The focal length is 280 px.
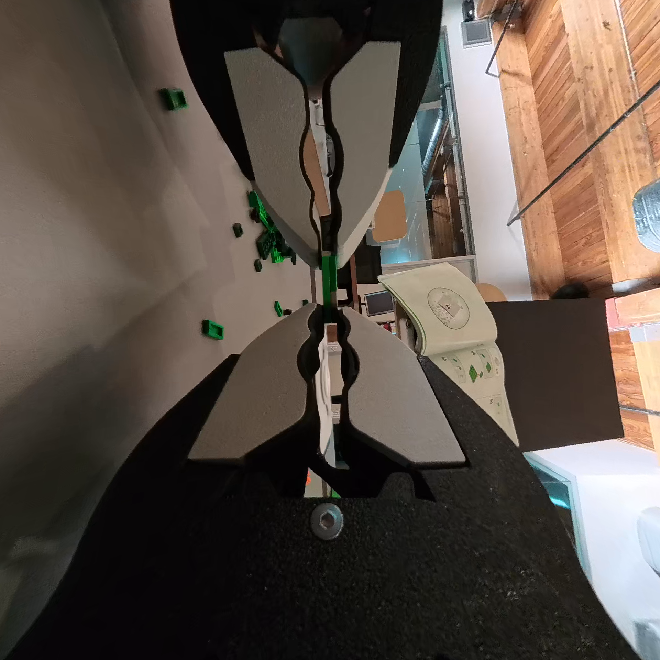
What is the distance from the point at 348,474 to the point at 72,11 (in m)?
0.22

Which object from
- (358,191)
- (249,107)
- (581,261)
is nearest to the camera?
(249,107)

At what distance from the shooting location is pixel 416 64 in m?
0.10

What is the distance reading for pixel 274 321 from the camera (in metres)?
0.27

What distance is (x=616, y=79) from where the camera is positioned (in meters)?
2.60

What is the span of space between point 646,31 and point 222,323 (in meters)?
4.53

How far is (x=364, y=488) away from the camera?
16.5cm

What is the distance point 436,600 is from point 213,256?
171 millimetres

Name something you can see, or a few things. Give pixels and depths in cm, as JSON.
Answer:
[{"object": "grey table", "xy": [89, 214], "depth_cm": 8.8}, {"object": "green plate", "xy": [328, 282], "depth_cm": 12.9}, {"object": "open instruction booklet", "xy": [457, 321], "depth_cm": 47.9}, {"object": "black stand", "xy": [557, 375], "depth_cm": 54.3}]

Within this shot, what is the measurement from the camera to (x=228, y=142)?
0.366ft

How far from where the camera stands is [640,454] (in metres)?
2.63

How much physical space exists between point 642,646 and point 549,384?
3.40 metres

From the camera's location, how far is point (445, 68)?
14.212 ft

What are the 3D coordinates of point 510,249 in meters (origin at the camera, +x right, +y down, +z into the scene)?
(2.481, -1.110, 3.796)

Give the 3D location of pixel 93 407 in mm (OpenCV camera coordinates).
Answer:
(-73, 24, 85)

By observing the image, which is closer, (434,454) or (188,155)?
(434,454)

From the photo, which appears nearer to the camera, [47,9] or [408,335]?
[47,9]

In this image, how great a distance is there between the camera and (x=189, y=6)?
89 mm
